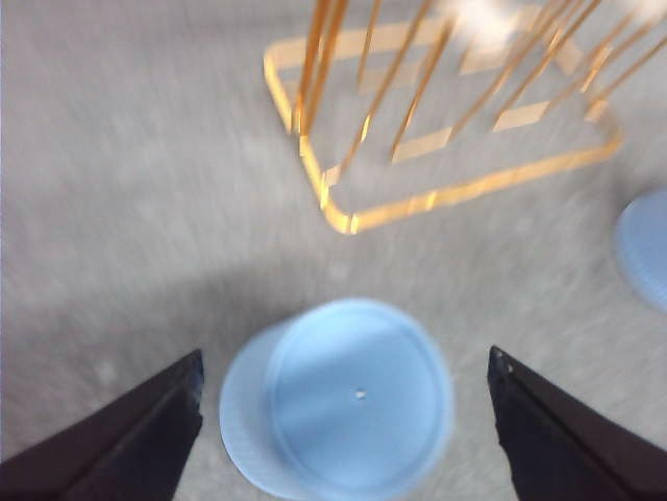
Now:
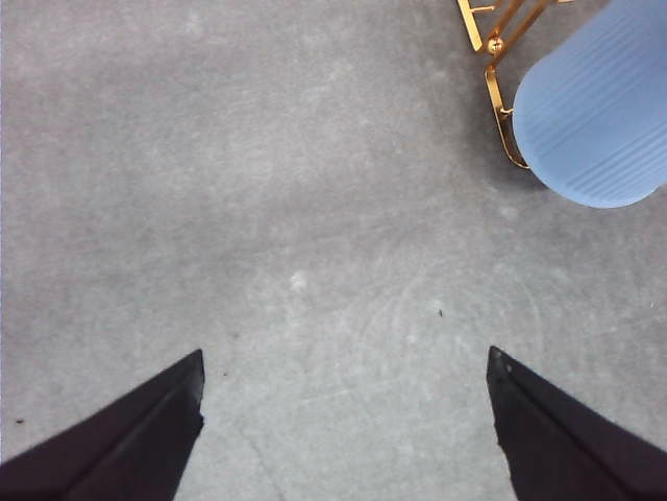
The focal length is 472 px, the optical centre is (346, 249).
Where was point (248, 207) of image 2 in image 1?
[46, 298]
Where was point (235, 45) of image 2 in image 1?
[35, 134]
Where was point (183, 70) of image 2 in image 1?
out of view
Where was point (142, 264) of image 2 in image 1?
out of view
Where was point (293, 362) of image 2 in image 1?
hidden
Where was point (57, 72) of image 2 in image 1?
out of view
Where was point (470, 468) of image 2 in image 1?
out of view
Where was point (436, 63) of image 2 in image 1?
[252, 140]
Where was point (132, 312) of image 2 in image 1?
out of view
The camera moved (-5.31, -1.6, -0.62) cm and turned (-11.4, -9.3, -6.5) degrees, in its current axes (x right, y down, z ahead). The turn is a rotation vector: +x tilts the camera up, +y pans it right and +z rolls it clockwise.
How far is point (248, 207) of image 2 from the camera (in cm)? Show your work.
In image 1: (46, 298)
Lens distortion: small
With the camera's turn undone = (46, 298) rotated by (11.4, 9.3, 6.5) degrees = (145, 176)
Shift in x = 145 − 248 = -103 px
Pixels from centre = 145 − 346 = -201 px
Depth = (focal length × move right − pixels from centre × move ahead) ÷ shift = (472 × (-5.31) − (-201) × (-0.62)) ÷ (-103) = (-2506.32 − 124.62) ÷ (-103) = -2630.94 ÷ (-103) = 25.5 cm
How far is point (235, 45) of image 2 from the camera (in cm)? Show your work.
In image 1: (35, 134)
Lens distortion: small
With the camera's turn undone = (35, 134) rotated by (11.4, 9.3, 6.5) degrees = (136, 12)
Shift in x = 136 − 235 = -99 px
Pixels from centre = 136 − 346 = -210 px
Depth = (focal length × move right − pixels from centre × move ahead) ÷ shift = (472 × (-5.31) − (-210) × (-0.62)) ÷ (-99) = (-2506.32 − 130.2) ÷ (-99) = -2636.52 ÷ (-99) = 26.6 cm
